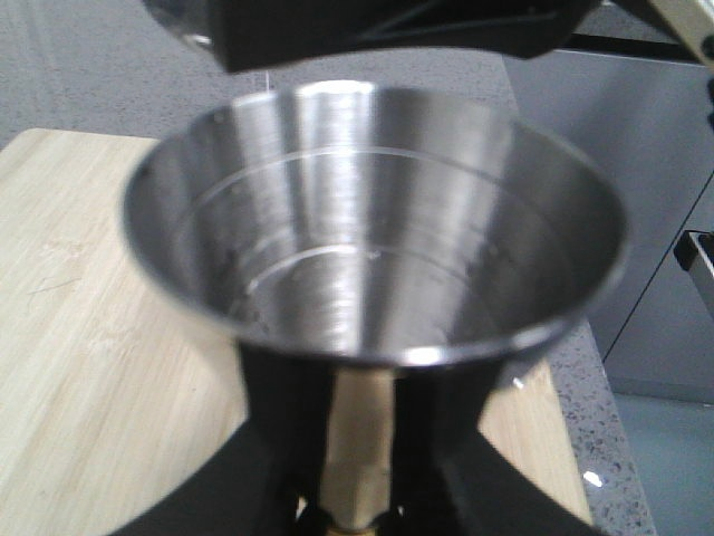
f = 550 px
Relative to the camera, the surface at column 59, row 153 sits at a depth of 31.0 cm.
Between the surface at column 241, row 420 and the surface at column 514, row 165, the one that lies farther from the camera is the surface at column 241, row 420.
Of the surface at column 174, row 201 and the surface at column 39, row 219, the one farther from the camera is the surface at column 39, row 219.
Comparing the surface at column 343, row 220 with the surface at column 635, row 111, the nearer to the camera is the surface at column 343, row 220.
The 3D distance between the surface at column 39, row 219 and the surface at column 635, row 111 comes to 73.4 cm.
